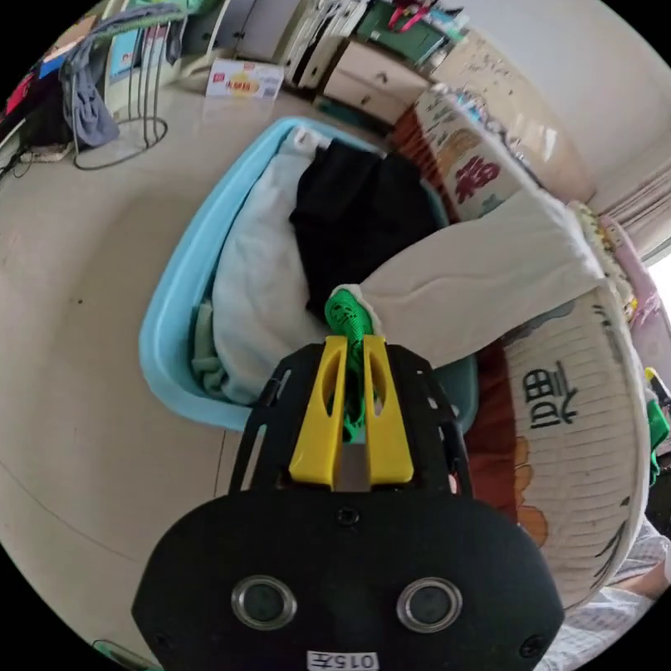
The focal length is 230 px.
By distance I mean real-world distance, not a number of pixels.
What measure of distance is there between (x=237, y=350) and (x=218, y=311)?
8.0 centimetres

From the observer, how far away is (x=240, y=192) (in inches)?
16.79

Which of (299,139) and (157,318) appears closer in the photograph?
(157,318)

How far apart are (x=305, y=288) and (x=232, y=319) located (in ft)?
0.455

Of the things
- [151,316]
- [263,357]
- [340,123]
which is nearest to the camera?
[151,316]

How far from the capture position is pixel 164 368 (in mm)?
256

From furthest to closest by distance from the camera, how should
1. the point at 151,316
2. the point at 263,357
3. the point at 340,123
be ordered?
the point at 340,123
the point at 263,357
the point at 151,316

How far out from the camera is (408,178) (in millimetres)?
544

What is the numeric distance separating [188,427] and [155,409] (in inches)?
4.28

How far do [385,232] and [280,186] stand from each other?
28.1 centimetres

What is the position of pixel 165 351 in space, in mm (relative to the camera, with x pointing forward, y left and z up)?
(274, 234, -23)

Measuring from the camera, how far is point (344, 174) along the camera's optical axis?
1.553ft

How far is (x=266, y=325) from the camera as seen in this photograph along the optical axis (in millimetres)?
385

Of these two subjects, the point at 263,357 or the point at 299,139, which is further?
the point at 299,139

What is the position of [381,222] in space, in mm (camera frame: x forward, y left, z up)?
(447, -94, 236)

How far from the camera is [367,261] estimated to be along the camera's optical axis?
411 mm

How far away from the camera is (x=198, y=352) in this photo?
362 mm

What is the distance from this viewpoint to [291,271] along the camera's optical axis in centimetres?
42.8

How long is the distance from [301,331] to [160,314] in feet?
0.713

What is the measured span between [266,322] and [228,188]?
274 millimetres

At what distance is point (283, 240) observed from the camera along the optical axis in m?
0.445

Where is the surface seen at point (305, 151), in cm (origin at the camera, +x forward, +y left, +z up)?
(50.9, 9.2, 49.2)

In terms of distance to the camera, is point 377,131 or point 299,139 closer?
point 299,139
